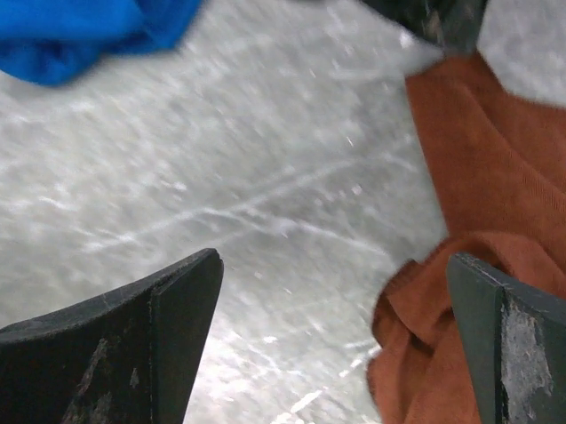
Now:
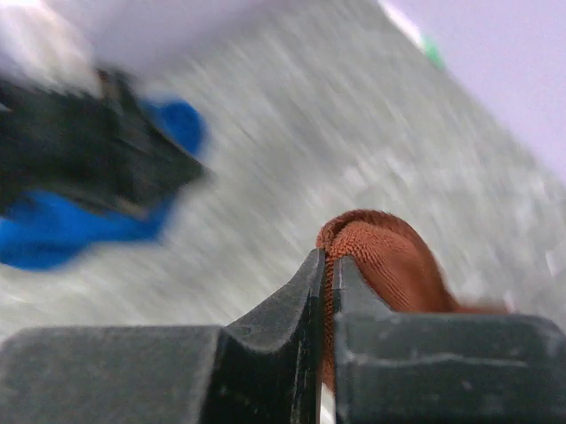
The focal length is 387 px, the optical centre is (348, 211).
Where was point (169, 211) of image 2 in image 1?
[188, 14]
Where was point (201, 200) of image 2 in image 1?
[226, 0]
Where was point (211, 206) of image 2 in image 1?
[239, 6]
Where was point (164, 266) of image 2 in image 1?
[181, 78]
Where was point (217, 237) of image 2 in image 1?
[245, 42]
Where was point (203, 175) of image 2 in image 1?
out of view
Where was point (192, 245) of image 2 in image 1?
[215, 53]
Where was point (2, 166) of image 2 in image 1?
out of view
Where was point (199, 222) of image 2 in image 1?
[224, 25]
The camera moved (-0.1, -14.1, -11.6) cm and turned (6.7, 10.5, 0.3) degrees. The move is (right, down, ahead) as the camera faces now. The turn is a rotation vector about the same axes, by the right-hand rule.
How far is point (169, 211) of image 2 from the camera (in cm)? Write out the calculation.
Match in image 1: (188, 14)
Lens distortion: small
Without the rotation = (188, 14) rotated by (-6.7, -10.5, -0.3) degrees = (108, 53)
Disparity in y = 53 - 211 = -158 px
Pixels from centre = 53 - 211 = -158 px
Depth = (focal length · move down - pixels from centre · move ahead) / disparity = (387 · (-14.1) - (-158) · (-11.6)) / (-158) = (-5456.7 - 1832.8) / (-158) = -7289.5 / (-158) = 46.1 cm
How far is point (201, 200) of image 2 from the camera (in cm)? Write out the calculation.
Match in image 1: (226, 0)
Lens distortion: small
Without the rotation = (226, 0) rotated by (-6.7, -10.5, -0.3) degrees = (151, 43)
Disparity in y = 43 - 200 = -157 px
Pixels from centre = 43 - 211 = -168 px
Depth = (focal length · move down - pixels from centre · move ahead) / disparity = (387 · (-14.1) - (-168) · (-11.6)) / (-157) = (-5456.7 - 1948.8) / (-157) = -7405.5 / (-157) = 47.2 cm
